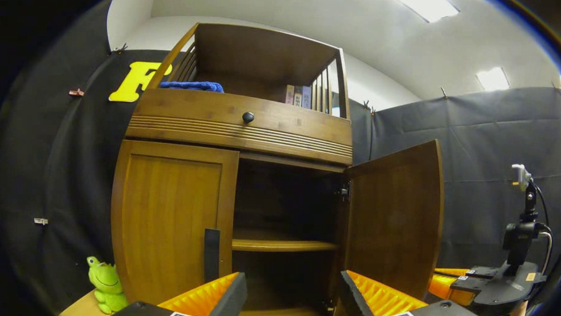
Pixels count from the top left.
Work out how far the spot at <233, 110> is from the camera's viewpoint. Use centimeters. 44.6 cm
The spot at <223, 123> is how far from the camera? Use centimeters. 42.8 cm
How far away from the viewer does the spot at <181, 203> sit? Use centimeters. 35.3 cm
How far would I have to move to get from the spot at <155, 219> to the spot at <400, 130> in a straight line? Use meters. 1.391 m
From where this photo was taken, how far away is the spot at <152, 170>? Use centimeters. 35.0 cm
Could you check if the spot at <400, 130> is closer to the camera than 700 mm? No
